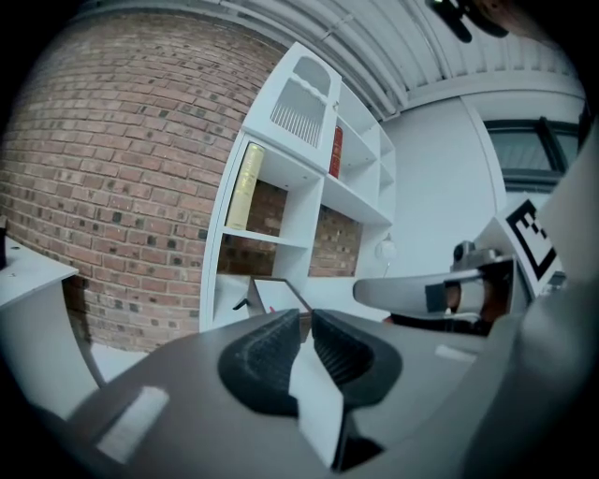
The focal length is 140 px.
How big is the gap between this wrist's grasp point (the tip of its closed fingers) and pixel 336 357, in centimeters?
4.6

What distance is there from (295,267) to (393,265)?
760 mm

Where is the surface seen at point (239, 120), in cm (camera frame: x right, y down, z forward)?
(-31.3, -58.9, 54.5)

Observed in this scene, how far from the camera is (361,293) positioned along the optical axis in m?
0.10

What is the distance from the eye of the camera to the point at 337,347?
74 mm

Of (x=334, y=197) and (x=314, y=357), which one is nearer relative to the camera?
(x=314, y=357)

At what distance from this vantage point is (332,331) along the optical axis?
80 mm

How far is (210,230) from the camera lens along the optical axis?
28.5 cm

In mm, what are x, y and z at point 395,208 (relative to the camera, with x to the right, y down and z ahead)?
(691, -225, 925)

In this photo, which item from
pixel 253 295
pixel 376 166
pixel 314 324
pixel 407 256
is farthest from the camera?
pixel 407 256

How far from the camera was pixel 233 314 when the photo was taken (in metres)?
0.36

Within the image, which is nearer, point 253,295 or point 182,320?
point 253,295

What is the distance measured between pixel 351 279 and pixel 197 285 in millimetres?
1008

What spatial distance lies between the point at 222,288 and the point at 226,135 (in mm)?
677

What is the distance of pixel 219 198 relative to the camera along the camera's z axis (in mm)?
291

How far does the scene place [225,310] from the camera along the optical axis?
368mm

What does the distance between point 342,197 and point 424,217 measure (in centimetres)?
64.9

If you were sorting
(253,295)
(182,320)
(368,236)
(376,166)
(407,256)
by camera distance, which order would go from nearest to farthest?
(253,295) → (182,320) → (376,166) → (407,256) → (368,236)

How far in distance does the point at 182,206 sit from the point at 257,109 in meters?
0.46

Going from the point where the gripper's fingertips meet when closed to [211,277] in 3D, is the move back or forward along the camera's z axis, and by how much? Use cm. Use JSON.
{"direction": "forward", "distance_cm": 17.9}

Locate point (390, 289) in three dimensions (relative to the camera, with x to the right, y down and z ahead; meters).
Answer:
(0.063, 0.037, 0.088)

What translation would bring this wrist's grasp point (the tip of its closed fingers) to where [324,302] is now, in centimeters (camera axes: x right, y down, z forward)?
(9.0, 23.1, 47.7)

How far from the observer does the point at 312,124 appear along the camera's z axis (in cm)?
41.7

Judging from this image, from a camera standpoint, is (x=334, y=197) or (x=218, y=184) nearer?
(x=218, y=184)

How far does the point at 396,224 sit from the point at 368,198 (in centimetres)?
36.1

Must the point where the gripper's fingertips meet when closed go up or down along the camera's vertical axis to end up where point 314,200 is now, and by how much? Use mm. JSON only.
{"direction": "up", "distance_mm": 183}

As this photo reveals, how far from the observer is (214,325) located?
295mm
